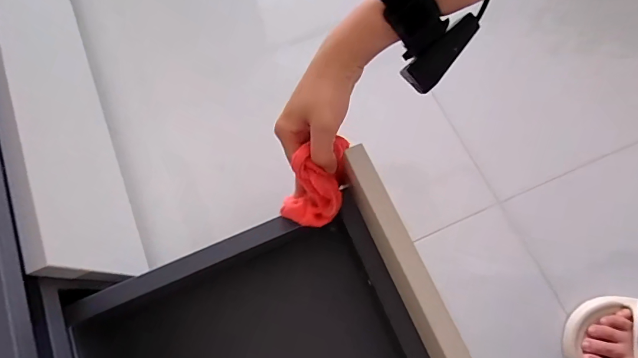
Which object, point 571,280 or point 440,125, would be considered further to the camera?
point 571,280

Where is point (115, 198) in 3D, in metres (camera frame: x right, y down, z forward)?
(-0.333, 0.032, 0.622)

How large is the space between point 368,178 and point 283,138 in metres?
0.085

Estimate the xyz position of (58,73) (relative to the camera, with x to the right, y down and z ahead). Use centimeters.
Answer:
(-38.8, -15.7, 56.5)

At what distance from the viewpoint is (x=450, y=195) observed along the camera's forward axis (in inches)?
23.68

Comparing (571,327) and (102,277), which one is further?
(571,327)

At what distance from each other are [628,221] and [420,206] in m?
0.442

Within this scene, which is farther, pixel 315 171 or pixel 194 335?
pixel 194 335

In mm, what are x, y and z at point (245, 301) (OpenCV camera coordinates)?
(-95, 159, 490)

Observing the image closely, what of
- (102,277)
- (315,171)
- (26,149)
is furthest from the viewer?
(26,149)

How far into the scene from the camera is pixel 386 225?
1.020ft

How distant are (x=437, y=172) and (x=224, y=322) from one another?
1.258 ft

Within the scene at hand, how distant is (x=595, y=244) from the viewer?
74.1cm

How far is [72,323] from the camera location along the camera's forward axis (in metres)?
0.339

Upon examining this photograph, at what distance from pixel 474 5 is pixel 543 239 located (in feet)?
2.045

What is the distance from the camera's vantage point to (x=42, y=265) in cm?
30.2

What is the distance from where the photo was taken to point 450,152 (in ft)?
1.932

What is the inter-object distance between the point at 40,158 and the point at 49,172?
0.024 meters

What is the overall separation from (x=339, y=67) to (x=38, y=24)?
1.601 feet

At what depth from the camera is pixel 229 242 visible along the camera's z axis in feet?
1.179

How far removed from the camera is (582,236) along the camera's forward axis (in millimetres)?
746

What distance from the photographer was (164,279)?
0.350 m

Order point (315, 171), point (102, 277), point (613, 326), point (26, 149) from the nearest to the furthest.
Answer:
point (315, 171), point (102, 277), point (613, 326), point (26, 149)
